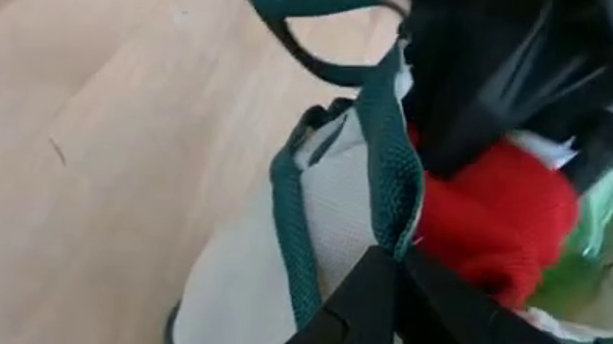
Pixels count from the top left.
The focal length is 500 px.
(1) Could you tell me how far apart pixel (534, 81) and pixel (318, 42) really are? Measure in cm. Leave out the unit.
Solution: 26
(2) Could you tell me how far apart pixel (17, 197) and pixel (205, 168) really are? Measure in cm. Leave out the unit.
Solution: 9
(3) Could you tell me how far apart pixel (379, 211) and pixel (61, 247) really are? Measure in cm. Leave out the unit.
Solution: 15
